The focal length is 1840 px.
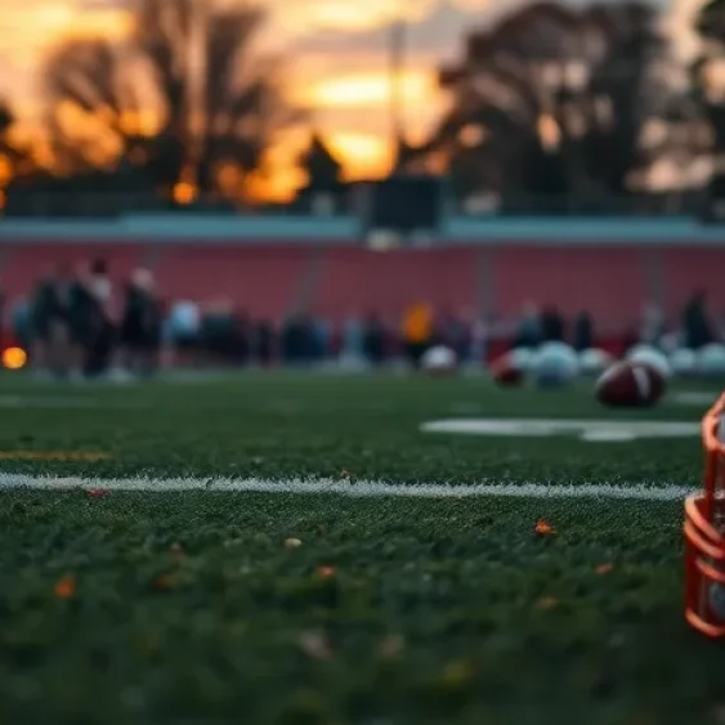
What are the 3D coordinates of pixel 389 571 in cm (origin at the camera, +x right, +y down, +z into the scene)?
(7, 51, 453)

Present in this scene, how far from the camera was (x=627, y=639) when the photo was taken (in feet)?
12.1

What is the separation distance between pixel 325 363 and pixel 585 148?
26.4 metres

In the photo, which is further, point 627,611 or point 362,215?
point 362,215

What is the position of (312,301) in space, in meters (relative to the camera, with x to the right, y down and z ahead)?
(-1.27, -1.54, 46.60)

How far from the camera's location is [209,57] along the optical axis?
61.8 m

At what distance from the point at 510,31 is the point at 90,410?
50245 millimetres

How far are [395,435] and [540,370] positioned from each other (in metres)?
9.66

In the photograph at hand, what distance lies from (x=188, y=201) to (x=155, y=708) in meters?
48.9

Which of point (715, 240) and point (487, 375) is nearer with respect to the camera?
point (487, 375)

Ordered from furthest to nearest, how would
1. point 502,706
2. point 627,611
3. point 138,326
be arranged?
point 138,326 > point 627,611 > point 502,706

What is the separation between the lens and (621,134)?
59.7 metres

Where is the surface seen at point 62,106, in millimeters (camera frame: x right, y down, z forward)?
(-10076, -8603, 61441)

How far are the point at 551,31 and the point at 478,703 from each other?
6006cm

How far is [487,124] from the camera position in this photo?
6208cm

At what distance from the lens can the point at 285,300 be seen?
46735 mm

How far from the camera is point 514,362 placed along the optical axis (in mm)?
21704

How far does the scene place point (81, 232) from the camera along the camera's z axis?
49.3 m

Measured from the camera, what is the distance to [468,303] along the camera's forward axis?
46.0 meters

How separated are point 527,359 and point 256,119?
41.5 metres

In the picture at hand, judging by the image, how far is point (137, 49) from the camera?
6190cm

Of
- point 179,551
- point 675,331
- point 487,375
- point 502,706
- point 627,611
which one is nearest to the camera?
point 502,706
